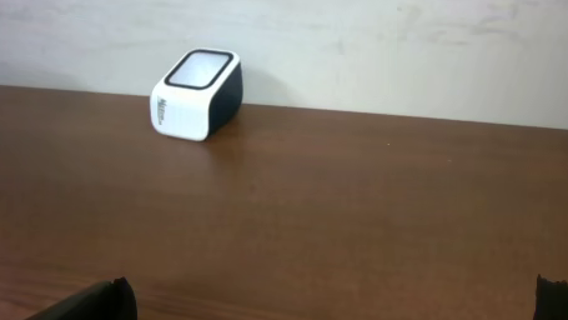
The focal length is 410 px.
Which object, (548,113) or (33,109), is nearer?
(548,113)

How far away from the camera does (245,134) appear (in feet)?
1.86

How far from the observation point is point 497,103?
567 mm

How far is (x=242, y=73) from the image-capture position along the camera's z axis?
0.64 metres

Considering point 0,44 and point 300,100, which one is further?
point 0,44

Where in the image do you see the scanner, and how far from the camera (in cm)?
(196, 94), 53.1 cm

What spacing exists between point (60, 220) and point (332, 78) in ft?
1.30

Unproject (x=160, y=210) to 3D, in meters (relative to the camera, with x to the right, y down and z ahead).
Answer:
(-0.122, 0.051, 0.421)

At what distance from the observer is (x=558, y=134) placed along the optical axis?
1.778 ft

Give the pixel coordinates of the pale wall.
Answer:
[427, 23]

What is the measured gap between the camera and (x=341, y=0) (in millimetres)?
555

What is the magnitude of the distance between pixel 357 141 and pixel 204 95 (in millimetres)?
208

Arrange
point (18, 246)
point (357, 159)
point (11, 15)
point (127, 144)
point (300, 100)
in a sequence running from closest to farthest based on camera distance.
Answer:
point (18, 246) → point (357, 159) → point (127, 144) → point (300, 100) → point (11, 15)

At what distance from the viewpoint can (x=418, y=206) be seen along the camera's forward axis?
406 mm

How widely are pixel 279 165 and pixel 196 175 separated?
0.314ft

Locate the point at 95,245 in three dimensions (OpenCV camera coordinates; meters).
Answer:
(-0.166, 0.076, 0.377)

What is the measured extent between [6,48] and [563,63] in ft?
2.88

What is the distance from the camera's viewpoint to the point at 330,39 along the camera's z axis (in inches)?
22.99

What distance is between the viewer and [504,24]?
51.6 centimetres
